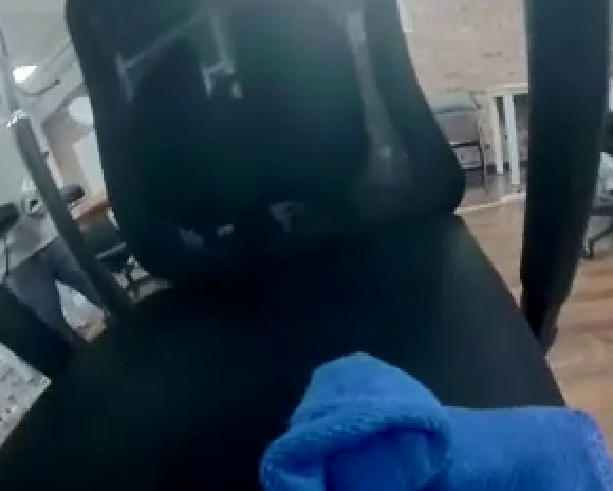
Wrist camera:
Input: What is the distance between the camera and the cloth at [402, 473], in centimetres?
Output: 6.9cm
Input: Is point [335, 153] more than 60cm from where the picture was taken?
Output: No
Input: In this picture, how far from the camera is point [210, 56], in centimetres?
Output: 37.2cm
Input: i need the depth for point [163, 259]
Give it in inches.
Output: 18.7in
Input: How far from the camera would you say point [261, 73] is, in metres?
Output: 0.356m
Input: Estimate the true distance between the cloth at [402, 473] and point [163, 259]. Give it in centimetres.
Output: 47.3cm
